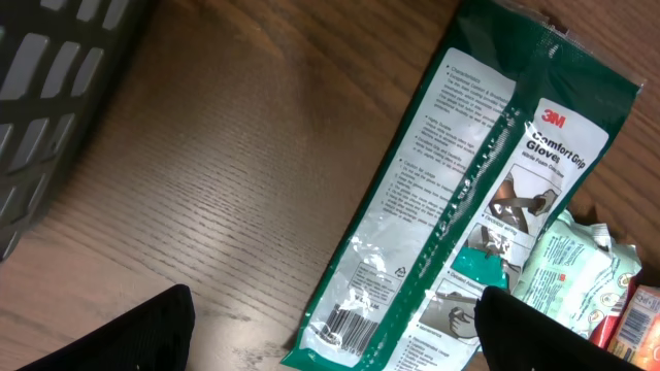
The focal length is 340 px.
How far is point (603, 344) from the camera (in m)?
0.281
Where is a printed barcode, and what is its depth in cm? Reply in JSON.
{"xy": [349, 330], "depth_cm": 25.1}
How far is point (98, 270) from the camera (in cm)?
23.8
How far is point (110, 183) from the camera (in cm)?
22.5
